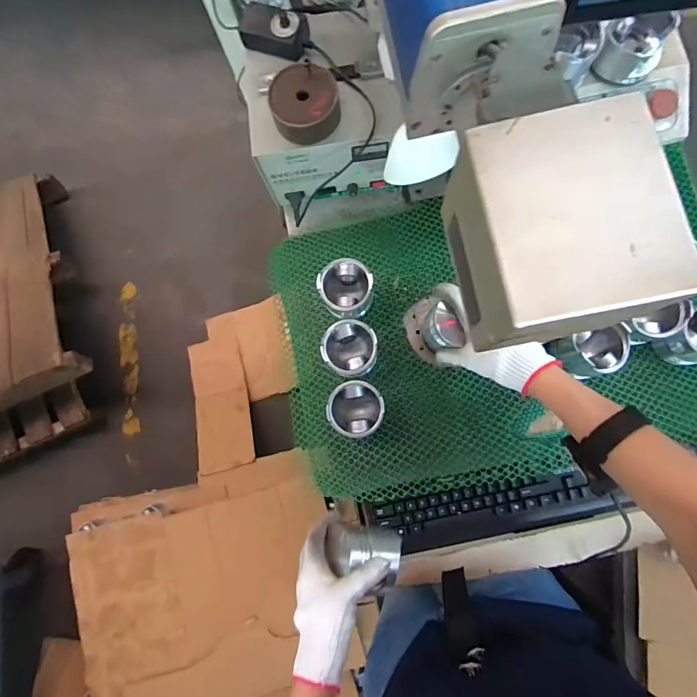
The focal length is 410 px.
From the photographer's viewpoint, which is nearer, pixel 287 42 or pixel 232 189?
pixel 287 42

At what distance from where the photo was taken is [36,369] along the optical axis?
1170 mm

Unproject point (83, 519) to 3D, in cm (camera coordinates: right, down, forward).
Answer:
(-80.8, 52.2, 123.9)

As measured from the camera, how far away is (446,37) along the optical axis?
0.250 metres

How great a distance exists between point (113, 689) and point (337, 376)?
1.180 metres

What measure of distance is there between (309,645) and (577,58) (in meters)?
0.789

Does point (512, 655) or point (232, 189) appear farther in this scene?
point (232, 189)

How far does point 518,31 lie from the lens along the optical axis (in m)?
0.252

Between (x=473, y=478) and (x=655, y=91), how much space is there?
0.642m

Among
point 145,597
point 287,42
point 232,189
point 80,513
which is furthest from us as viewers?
point 232,189

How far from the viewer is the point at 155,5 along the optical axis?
1.975 metres

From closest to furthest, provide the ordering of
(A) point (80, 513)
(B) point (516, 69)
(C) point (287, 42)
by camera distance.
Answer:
(B) point (516, 69) < (C) point (287, 42) < (A) point (80, 513)

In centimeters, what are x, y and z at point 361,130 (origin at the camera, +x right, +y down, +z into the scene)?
(1.8, -29.5, 54.9)

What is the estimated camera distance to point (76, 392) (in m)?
1.387

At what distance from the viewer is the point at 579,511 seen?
2.129 feet

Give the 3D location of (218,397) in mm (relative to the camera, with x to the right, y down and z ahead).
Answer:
(-448, 169, 1395)

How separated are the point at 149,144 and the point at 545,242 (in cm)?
206.4

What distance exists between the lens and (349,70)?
54.7 centimetres

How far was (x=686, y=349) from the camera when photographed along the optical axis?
1.825 ft

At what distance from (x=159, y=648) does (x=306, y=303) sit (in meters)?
1.110

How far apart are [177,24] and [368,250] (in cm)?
211.1

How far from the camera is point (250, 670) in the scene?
1.050 m
